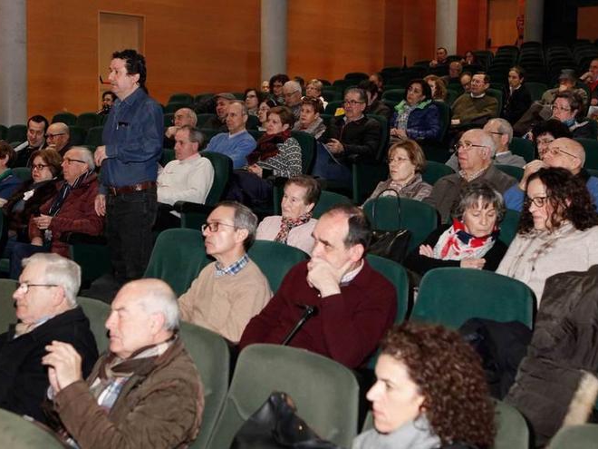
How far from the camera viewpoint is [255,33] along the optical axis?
1423 centimetres

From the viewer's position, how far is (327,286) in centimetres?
289

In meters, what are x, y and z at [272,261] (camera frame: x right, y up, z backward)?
(-0.10, -0.15, -3.65)

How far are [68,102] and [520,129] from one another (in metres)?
6.31

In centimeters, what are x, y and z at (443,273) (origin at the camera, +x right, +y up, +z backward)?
(48, -16, -310)

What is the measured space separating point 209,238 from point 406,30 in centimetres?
1452

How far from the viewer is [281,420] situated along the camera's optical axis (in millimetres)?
2100

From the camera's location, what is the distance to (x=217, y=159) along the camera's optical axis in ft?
18.5

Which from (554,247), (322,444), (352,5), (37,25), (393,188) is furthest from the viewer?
(352,5)

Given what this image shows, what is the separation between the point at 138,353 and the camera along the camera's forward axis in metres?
2.46

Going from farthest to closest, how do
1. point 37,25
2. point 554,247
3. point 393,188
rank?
point 37,25 → point 393,188 → point 554,247

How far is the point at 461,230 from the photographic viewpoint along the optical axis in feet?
12.8

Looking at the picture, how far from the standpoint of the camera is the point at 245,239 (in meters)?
3.51

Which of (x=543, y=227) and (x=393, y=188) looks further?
(x=393, y=188)

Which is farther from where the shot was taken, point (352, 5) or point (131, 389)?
point (352, 5)

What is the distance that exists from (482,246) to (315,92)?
17.5 ft

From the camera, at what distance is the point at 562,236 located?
3363 millimetres

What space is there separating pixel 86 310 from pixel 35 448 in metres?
1.26

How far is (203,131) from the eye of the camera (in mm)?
7391

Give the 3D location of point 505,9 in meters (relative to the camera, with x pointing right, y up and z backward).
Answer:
(4.19, 4.37, -18.94)

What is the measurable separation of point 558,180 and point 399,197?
1176 millimetres

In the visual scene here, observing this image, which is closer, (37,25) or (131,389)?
(131,389)

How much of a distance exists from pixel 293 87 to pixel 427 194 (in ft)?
11.9
